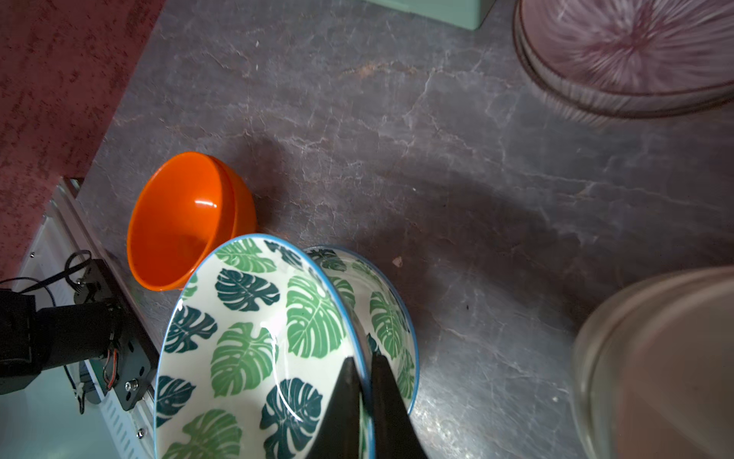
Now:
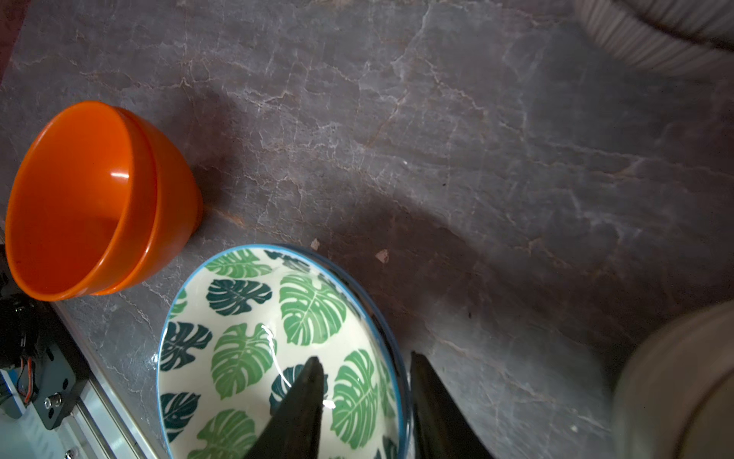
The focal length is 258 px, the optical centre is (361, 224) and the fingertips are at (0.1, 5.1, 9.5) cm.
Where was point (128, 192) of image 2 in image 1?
[217, 217]
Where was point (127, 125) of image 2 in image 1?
[217, 168]
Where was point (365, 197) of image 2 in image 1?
[383, 216]
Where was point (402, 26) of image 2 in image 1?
[410, 90]
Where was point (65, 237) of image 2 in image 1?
[165, 249]
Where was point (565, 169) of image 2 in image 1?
[536, 192]
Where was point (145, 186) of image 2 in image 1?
[227, 212]
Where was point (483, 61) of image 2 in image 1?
[471, 113]
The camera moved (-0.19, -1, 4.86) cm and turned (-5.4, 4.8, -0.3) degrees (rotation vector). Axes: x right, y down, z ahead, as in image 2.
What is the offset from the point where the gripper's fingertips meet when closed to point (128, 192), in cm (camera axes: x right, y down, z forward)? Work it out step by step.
Same point in image 1: (217, 217)
Lens distortion: small
With the camera's turn undone = (217, 217) rotated by (5.4, -4.8, 0.3) degrees = (186, 191)
Disparity in x = 186 - 128 = 58 px
Pixels from centre = 186 - 361 = -175 px
Depth = (focal length * move right - pixels from centre * move ahead) / disparity = (258 * (-0.19) - (-175) * 4.86) / 58 = (-49.02 - (-850.5)) / 58 = 801.48 / 58 = 13.8 cm
Right of the camera = (x - centre x) * depth / focal length = (128 - 361) * 13.8 / 258 = -12.5 cm
Down from the camera = (y - centre y) * depth / focal length = (192 - 224) * 13.8 / 258 = -1.7 cm
From the fingertips = (right, down, depth) - fingertips = (-12.5, -1.7, 13.8) - (0.1, 5.1, 9.5) = (-12.6, -6.8, 4.3) cm
Between the fingers? no
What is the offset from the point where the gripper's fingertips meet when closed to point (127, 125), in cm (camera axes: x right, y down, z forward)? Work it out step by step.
Same point in image 1: (217, 168)
Lens distortion: small
With the camera's turn undone = (217, 168) rotated by (5.4, -4.8, 0.3) degrees = (183, 137)
Disparity in x = 183 - 127 = 56 px
Pixels from centre = 183 - 361 = -178 px
Depth = (focal length * move right - pixels from centre * move ahead) / disparity = (258 * (-0.19) - (-178) * 4.86) / 56 = (-49.02 - (-865.08)) / 56 = 816.06 / 56 = 14.6 cm
Right of the camera: about -13.3 cm
Down from the camera: about -5.3 cm
From the fingertips = (right, down, depth) - fingertips = (-13.3, -5.3, 14.6) - (0.1, 5.1, 9.5) = (-13.4, -10.4, 5.1) cm
Between the fingers? no
